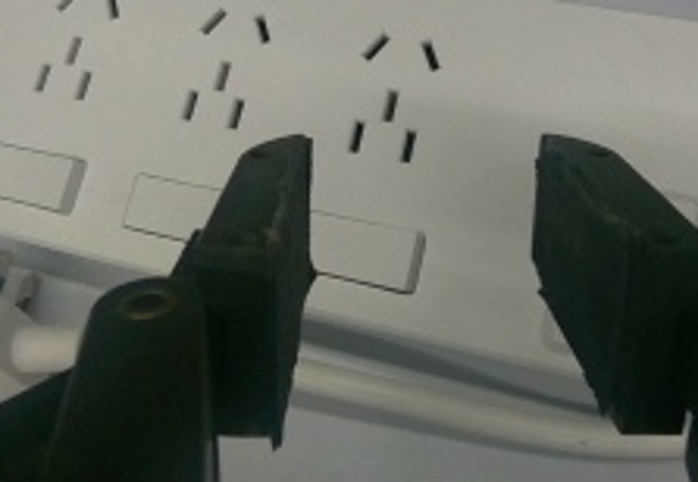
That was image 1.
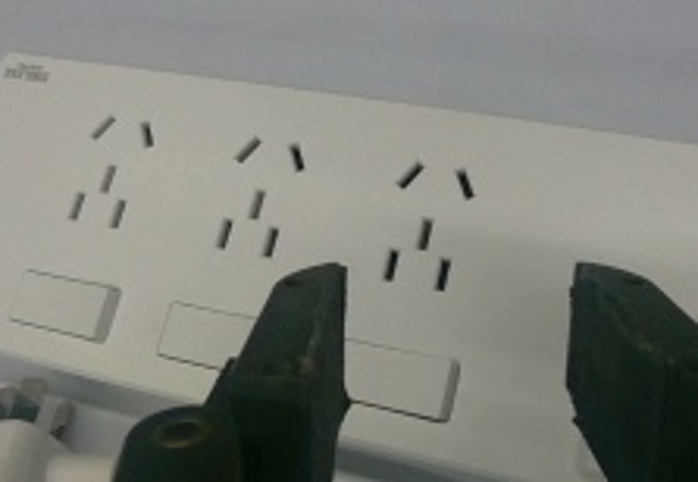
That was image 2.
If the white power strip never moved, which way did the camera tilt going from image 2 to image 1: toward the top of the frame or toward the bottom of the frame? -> Toward the bottom of the frame
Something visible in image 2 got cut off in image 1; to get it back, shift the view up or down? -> Up
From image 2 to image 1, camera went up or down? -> Down
